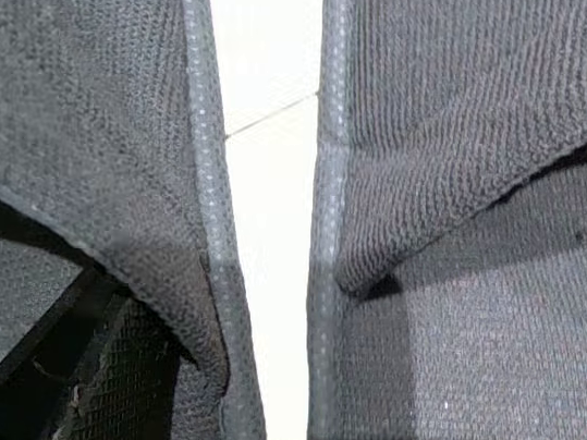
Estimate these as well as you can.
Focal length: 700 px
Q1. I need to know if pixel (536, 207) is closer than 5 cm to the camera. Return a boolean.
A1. false

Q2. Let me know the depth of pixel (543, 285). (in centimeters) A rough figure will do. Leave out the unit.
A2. 10

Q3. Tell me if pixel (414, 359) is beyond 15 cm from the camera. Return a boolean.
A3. false

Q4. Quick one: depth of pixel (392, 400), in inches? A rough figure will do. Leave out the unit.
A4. 4

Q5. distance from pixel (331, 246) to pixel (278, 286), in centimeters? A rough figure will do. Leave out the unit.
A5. 1

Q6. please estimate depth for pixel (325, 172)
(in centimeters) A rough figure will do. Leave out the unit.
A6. 11

